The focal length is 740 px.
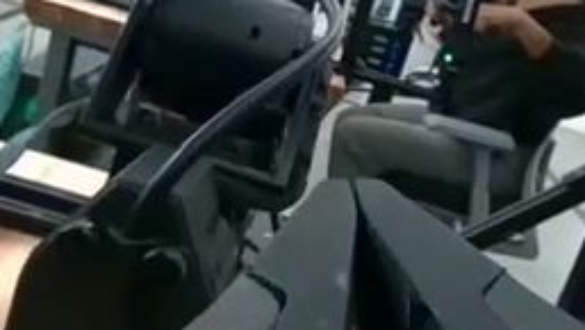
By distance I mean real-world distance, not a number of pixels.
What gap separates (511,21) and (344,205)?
78.70 inches

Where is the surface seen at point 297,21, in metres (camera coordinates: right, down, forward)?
(0.002, -0.059, 0.301)

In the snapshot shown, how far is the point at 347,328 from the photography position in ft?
0.233

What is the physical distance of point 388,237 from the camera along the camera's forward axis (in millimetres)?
86

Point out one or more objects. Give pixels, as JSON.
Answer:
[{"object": "seated person", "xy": [520, 60]}]

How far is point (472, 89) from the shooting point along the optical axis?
207.2 centimetres

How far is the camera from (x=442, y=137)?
2048 millimetres

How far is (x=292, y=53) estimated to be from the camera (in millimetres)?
296

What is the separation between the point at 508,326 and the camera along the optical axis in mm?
66

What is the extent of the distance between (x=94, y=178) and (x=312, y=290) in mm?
833

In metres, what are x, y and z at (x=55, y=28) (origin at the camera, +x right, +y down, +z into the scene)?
(-0.585, -0.338, 1.799)

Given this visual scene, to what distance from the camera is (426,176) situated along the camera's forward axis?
6.810 feet

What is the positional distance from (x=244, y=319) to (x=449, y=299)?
0.019 metres

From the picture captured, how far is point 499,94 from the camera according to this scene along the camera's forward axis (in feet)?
6.615
